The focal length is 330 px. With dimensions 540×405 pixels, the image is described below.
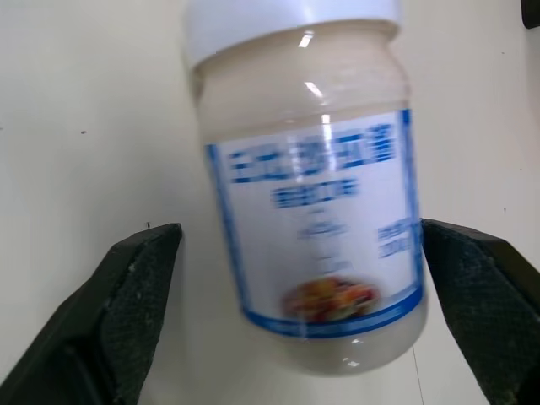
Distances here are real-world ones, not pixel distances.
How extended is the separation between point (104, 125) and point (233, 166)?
0.04 metres

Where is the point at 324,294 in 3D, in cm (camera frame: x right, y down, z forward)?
(1.3, 2.1, 7.5)

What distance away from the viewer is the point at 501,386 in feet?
0.22

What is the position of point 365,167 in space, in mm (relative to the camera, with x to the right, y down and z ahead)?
(22, -7, 71)

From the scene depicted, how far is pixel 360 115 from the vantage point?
69 millimetres

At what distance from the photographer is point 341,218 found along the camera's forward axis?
0.235ft

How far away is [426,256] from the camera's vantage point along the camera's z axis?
0.09 meters

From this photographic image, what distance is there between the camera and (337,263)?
0.07m

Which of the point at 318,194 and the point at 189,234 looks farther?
the point at 189,234

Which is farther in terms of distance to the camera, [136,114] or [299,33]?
[136,114]

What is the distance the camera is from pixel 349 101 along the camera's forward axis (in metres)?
0.07

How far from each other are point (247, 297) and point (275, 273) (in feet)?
0.04

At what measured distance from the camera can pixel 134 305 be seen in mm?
68

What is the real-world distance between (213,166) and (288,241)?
2.5 cm

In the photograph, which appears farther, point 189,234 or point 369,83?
point 189,234

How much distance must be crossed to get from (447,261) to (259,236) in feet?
0.15

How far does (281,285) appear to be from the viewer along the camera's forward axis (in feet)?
0.25

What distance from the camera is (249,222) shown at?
7.6 cm

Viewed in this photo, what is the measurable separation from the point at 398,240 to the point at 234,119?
48mm

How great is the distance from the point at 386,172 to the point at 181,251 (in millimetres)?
62

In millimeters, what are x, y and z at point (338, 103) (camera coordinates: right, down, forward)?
(15, -20, 67)
